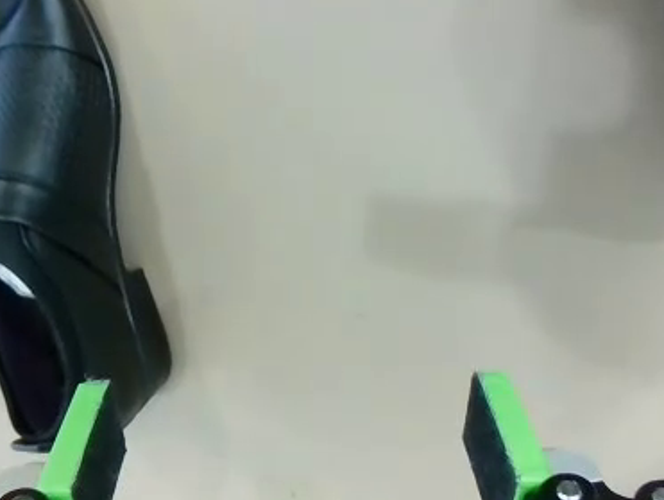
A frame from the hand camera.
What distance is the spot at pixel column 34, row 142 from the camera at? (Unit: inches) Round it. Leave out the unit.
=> 11
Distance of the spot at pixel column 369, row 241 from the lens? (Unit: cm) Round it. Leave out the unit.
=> 31
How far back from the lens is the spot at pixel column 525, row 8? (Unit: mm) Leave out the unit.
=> 261
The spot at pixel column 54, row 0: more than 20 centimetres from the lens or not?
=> yes
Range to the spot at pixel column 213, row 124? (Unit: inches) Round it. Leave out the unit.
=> 13
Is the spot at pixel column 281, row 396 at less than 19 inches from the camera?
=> yes
